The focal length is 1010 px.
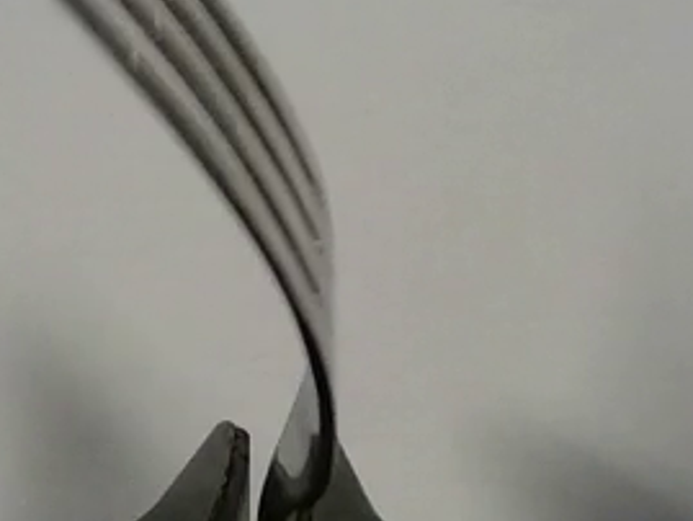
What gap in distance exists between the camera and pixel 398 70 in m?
0.234

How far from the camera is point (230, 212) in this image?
0.276 m

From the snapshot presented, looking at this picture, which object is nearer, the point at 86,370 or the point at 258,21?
the point at 258,21

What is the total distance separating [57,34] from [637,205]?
0.714 ft

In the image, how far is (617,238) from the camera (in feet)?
0.644

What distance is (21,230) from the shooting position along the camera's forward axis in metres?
0.356

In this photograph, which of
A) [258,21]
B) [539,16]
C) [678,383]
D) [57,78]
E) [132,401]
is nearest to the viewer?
[678,383]

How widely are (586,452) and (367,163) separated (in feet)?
0.279

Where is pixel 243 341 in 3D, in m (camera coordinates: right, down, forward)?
(-0.028, 0.022, 0.272)

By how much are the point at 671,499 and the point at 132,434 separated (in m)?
0.176

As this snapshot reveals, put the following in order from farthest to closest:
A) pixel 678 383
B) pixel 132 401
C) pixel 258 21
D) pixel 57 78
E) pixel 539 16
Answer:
pixel 57 78 → pixel 132 401 → pixel 258 21 → pixel 539 16 → pixel 678 383

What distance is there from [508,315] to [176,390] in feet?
0.392

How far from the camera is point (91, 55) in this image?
0.322 m

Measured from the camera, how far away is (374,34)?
23.9 centimetres

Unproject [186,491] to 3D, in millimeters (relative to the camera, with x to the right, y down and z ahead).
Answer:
(-18, 26, 110)

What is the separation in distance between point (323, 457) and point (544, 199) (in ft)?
0.328

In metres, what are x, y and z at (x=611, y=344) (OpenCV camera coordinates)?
(0.051, 0.016, 0.197)

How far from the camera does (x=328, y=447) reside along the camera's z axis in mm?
129

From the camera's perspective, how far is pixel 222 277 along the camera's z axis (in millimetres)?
278

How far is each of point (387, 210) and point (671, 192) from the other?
0.069 meters

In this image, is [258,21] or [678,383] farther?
[258,21]

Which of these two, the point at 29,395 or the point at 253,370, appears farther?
the point at 29,395

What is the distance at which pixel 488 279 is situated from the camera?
21.7cm
